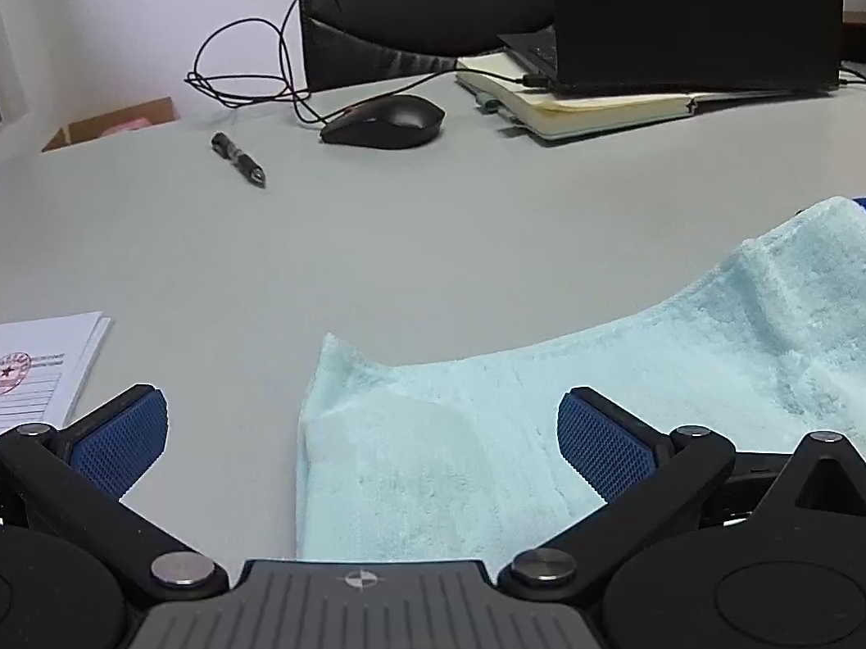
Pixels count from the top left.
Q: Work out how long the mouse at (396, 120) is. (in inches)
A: 3.8in
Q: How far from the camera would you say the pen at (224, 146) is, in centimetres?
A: 54.3cm
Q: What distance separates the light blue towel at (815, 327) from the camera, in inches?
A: 7.8in
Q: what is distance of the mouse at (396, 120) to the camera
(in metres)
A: 0.489m
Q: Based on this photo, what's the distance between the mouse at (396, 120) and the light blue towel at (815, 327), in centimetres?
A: 35.6cm
